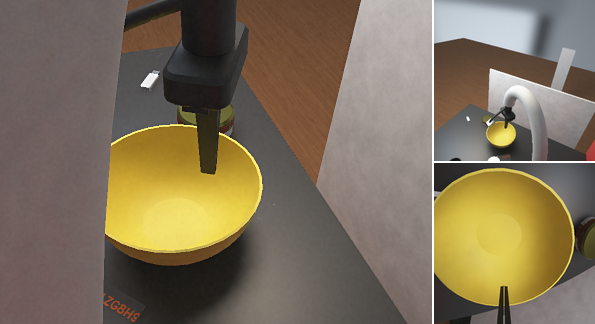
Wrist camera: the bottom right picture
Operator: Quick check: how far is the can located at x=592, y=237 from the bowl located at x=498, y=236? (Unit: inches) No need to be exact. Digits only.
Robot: 7
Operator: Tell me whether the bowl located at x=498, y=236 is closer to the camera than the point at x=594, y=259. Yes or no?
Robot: Yes
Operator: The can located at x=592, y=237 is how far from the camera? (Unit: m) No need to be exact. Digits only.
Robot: 0.18
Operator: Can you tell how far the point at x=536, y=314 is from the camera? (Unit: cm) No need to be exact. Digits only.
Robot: 52
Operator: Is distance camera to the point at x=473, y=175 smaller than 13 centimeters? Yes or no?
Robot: Yes
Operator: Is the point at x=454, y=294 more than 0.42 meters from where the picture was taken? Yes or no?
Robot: No
